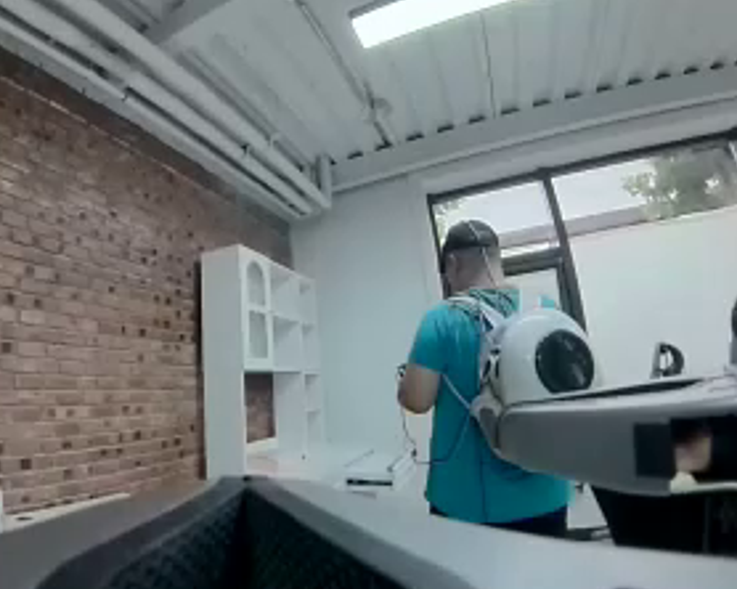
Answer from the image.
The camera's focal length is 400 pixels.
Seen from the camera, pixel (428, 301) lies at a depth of 284.8 cm.
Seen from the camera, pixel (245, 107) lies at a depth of 220.3 cm.
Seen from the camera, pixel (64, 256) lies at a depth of 119.7 cm.
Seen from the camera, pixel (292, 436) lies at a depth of 233.8 cm.
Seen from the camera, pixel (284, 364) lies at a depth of 221.5 cm.
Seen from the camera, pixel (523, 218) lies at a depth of 304.7 cm.
